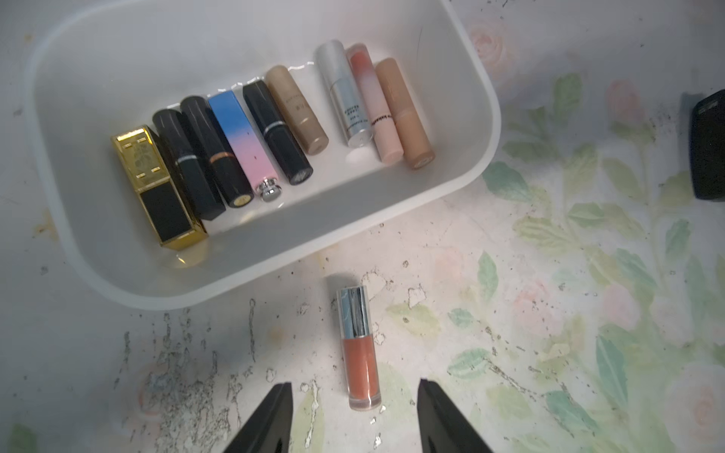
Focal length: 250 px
Camera-to-storage box at (494, 130) range? (in mm) 157
need distance the shiny black tube at (188, 168) to the silver tube at (345, 93)
(in mm) 126
What distance is the silver tube at (345, 93) from the camera at? (in mm) 199
Check whether the distance from the camera to the lipstick at (360, 345) is below 100 mm. no
Can you tell me which is farther away, the floral table covering at (548, 313) or the shiny black tube at (188, 168)? floral table covering
Give the range difference of point (593, 295) relative to the gold case at (153, 184). (in mm) 53
